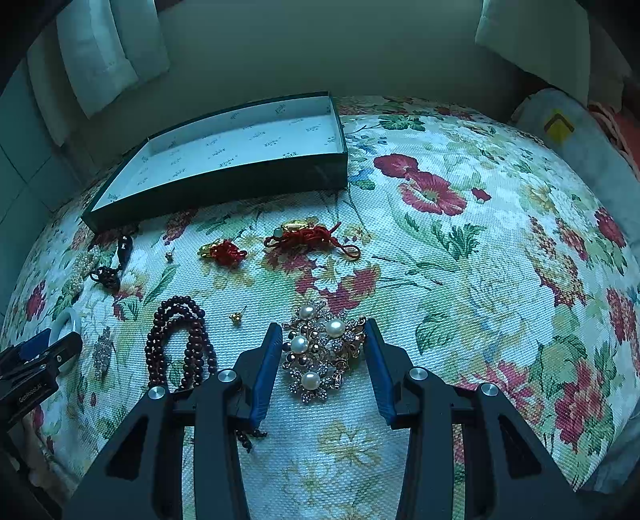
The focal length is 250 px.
Quick one: depth of point 298,401 (cm)? Answer in JSON.
=> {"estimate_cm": 11.1}
For this image, is point 275,469 less than 5 cm away from the camera? Answer in JSON.
=> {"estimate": false}
camera to point 398,107 distance pls
Measure in cm. Answer in JSON.
=> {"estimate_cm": 38.3}
which one closer to camera, point 307,259 or point 200,358? Answer in JSON.
=> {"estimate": "point 200,358"}
From the camera's viewpoint, is point 346,290 closer in than point 370,351? Answer in JSON.
=> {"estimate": false}
How long would a straight line from point 370,351 to point 275,469 be (cm)? Answer in JSON.
=> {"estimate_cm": 7.9}
Distance of point 200,358 relative to point 398,107 (cm)? Answer in JSON.
=> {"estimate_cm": 49.5}
